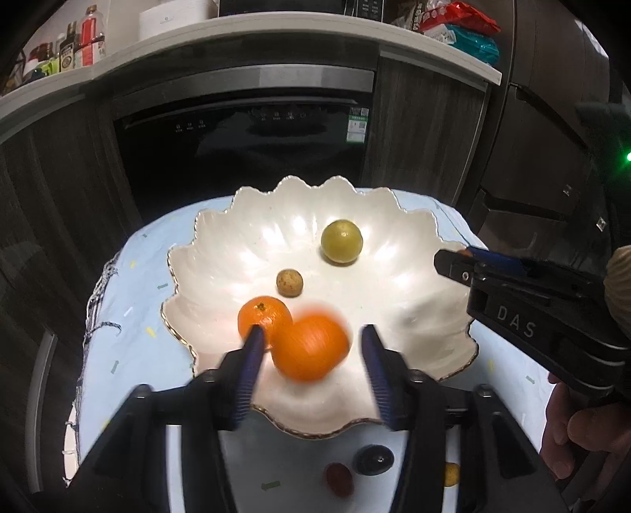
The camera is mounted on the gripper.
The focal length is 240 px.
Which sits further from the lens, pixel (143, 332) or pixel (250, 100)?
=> Pixel (250, 100).
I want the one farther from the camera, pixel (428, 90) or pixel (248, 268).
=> Pixel (428, 90).
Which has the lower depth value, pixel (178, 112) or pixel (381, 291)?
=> Pixel (381, 291).
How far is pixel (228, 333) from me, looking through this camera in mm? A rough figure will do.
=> 198 millimeters.
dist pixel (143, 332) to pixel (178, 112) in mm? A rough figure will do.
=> 439 millimeters.
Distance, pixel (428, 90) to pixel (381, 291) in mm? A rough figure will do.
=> 489 millimeters.
